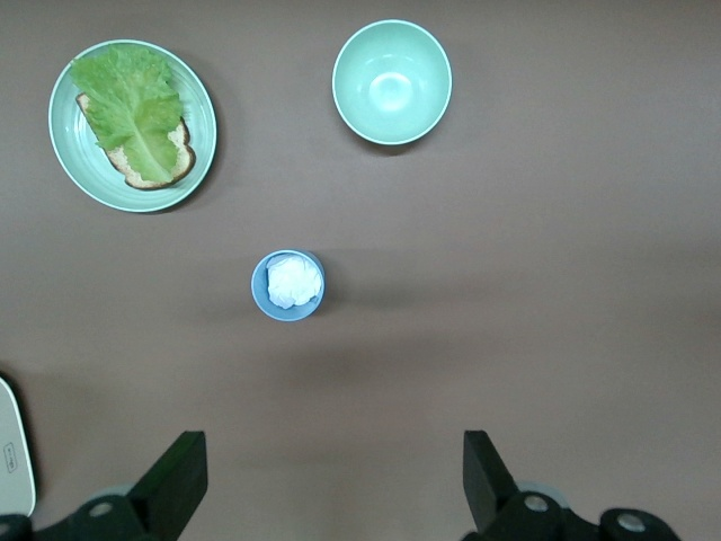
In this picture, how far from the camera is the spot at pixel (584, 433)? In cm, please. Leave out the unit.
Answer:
62.1
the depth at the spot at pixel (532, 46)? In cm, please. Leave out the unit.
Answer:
53.6
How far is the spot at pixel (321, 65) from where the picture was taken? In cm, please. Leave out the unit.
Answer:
53.8
